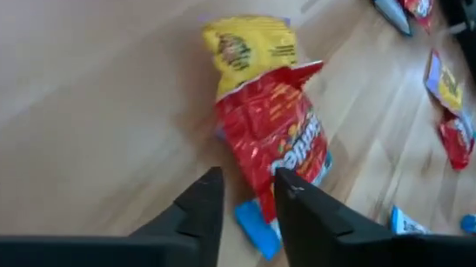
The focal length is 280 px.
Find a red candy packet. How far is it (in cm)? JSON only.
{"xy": [268, 120], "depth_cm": 14.7}
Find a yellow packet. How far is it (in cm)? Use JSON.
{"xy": [251, 40], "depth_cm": 15.3}
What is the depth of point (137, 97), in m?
0.133
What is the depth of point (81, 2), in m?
0.123
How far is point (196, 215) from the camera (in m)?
0.067
